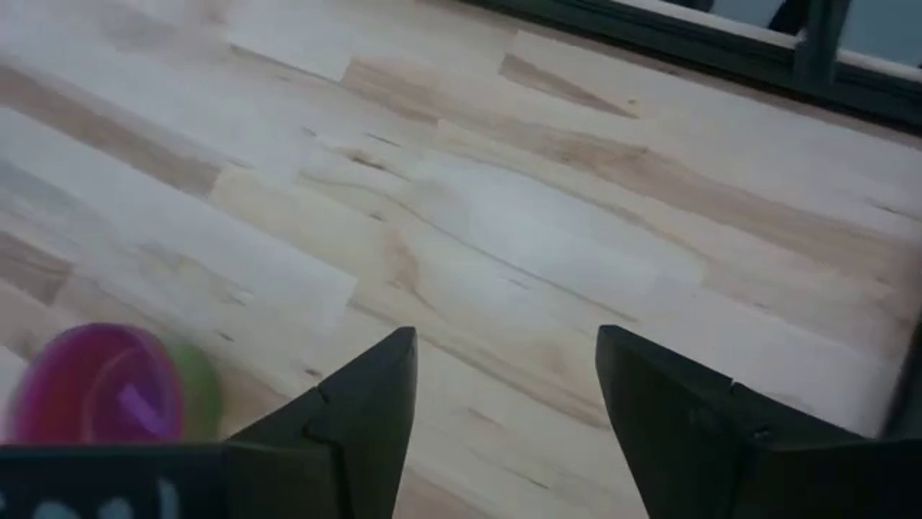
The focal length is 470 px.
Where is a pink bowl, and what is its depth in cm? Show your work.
Pixel: (101, 389)
Edge pixels: (20, 383), (179, 383)
Apparent size = 179 - 20 = 159 px
Actual size ~ 10.0 cm
Distance = focal length * actual size / apparent size = 470 * 10.0 / 159 = 29.6 cm
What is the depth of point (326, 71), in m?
0.38
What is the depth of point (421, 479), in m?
0.30
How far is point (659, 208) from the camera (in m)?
0.31
